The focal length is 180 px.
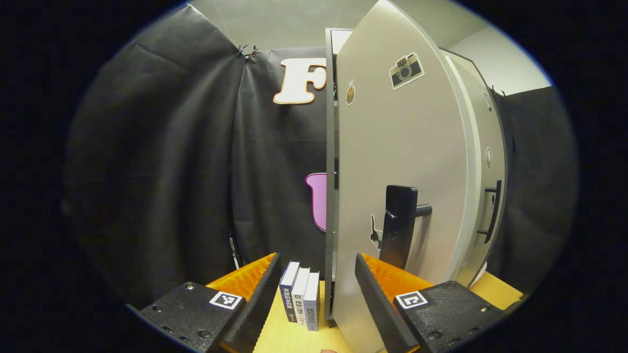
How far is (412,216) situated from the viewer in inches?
4.25

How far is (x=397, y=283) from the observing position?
81 mm

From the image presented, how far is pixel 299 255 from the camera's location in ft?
2.343

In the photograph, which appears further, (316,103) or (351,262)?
(316,103)

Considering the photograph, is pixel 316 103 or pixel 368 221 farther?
pixel 316 103

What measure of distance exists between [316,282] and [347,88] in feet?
1.884

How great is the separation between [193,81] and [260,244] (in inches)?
31.19

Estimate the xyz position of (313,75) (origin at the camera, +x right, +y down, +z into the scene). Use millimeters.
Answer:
(-8, -506, 648)

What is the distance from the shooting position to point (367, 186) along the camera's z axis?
0.733ft

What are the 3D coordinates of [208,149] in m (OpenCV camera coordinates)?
(-0.378, -0.111, 0.535)

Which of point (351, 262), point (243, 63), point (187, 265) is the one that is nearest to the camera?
point (351, 262)

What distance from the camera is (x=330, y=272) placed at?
32.7 centimetres

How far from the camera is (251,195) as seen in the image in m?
0.685

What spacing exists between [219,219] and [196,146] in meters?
0.316

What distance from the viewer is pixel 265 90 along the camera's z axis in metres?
0.682

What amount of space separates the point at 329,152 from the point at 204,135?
0.469m

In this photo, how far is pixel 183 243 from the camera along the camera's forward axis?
38.5 cm
